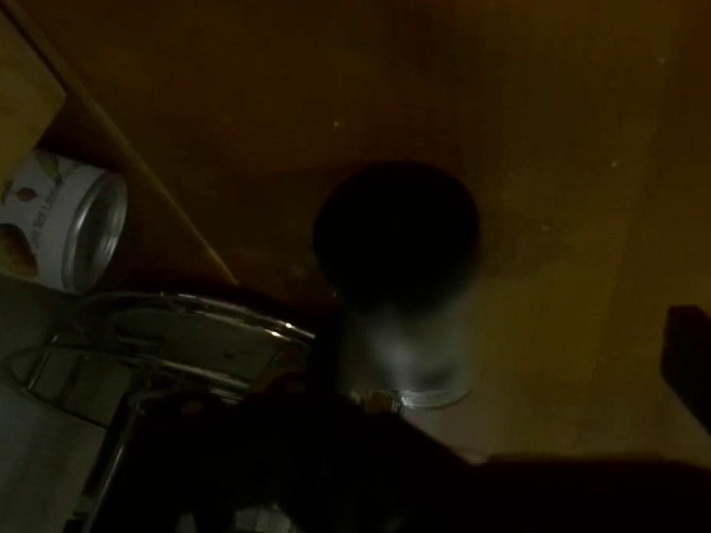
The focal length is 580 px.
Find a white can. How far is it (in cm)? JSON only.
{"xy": [44, 235], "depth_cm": 16.8}
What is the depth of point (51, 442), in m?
0.314
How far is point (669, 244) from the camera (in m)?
0.174
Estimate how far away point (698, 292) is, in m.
0.192
